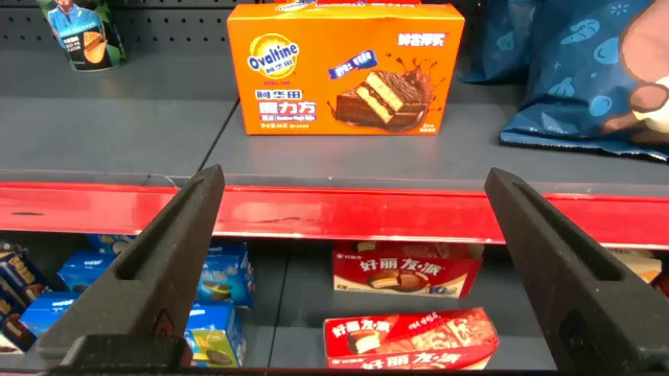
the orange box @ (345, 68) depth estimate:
11.0 in.
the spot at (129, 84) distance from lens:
16.1 in.
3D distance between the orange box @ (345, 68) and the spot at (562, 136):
7.5 in.
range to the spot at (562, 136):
11.4 in.
